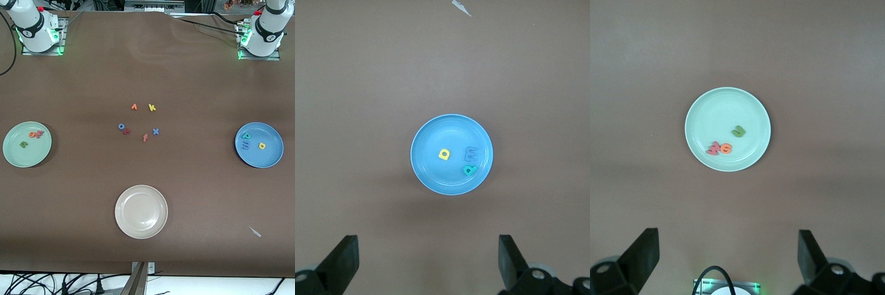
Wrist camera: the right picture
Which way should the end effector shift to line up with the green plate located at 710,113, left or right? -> Hmm, left.
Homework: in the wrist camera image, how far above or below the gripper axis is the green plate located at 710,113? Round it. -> About 4 inches up.
